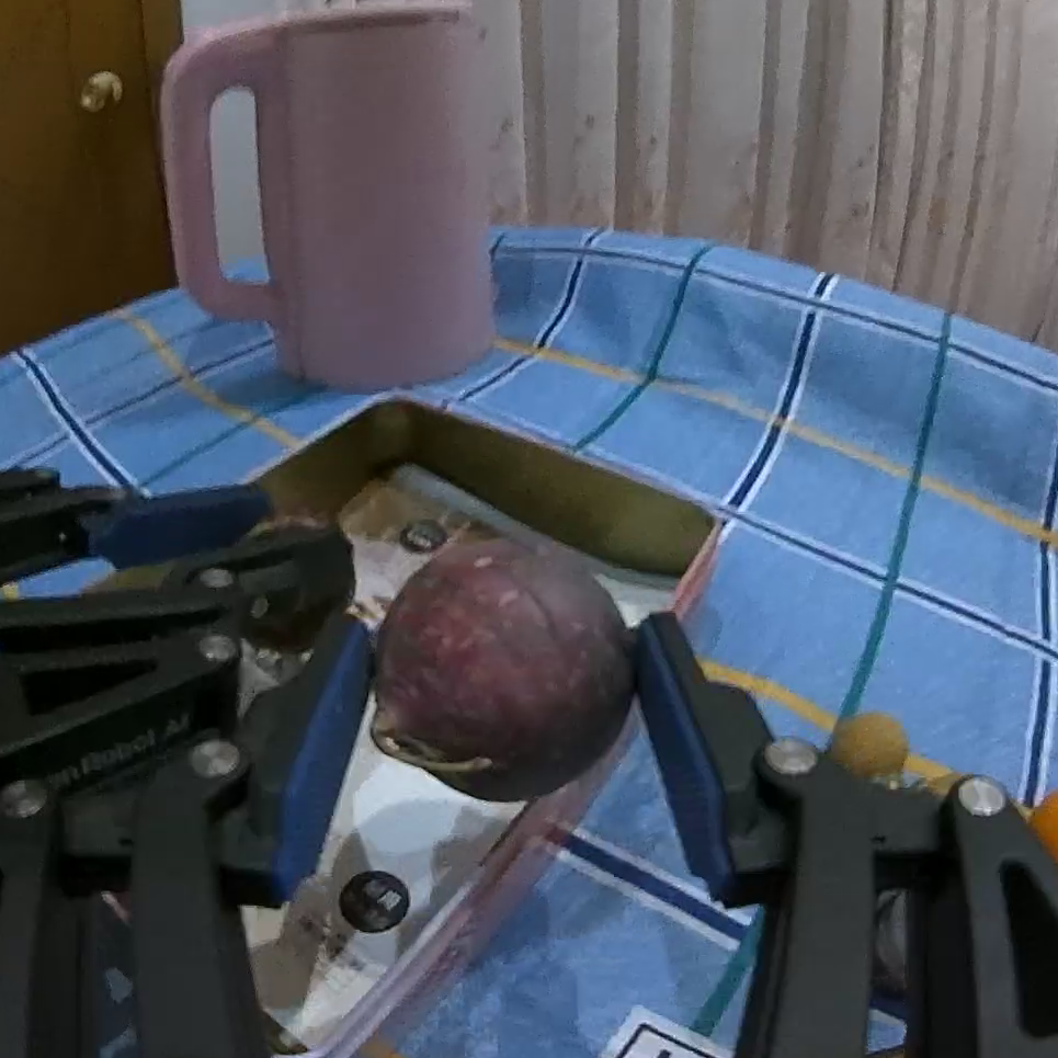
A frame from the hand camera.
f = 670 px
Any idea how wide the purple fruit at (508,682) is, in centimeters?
4.5 cm.
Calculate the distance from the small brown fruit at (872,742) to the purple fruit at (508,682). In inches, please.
5.2 in.
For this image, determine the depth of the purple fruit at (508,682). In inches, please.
3.9 in.
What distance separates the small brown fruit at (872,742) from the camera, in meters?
0.160 m.
